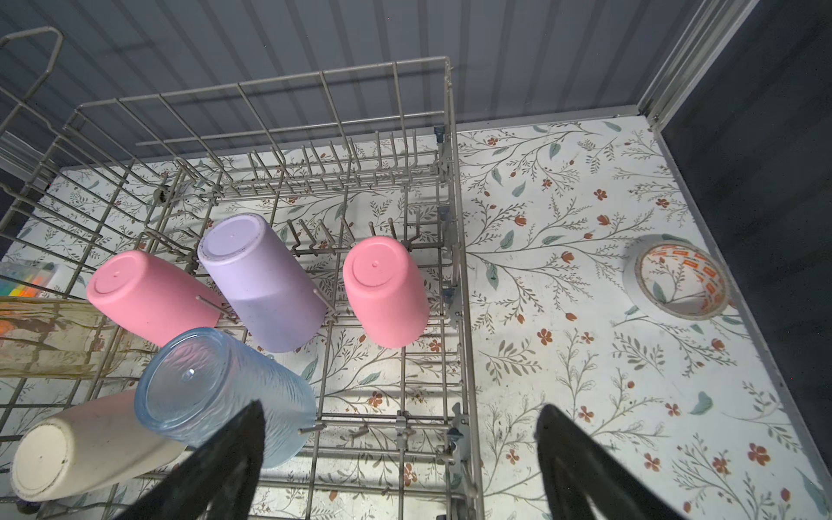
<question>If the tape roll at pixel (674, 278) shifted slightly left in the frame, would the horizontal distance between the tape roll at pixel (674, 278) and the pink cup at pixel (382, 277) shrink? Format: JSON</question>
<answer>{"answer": "yes"}</answer>
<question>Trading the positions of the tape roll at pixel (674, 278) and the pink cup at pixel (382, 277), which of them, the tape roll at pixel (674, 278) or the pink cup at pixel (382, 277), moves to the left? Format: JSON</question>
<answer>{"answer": "the tape roll"}</answer>
